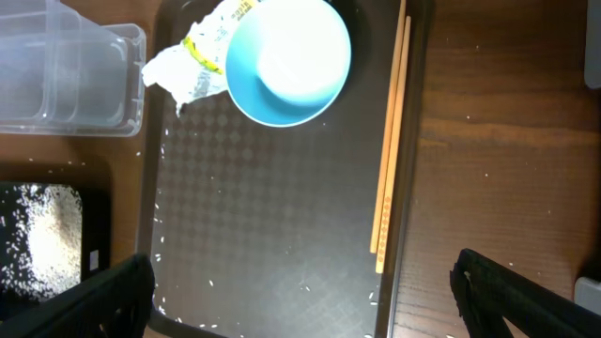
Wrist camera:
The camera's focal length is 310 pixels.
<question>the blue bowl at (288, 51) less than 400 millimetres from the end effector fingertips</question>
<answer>Yes.</answer>
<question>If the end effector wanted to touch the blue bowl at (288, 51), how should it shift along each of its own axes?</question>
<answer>Left 11 millimetres, then up 50 millimetres, then forward 264 millimetres.</answer>
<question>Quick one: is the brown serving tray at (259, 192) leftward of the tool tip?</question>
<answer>Yes.</answer>
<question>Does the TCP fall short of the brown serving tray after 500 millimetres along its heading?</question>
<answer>No.</answer>
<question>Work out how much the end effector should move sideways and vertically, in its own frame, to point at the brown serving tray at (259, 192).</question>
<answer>Left 42 millimetres, then down 89 millimetres.</answer>
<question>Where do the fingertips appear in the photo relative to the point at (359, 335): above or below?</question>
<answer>Above.</answer>
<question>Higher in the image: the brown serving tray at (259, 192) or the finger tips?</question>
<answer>The brown serving tray at (259, 192).</answer>
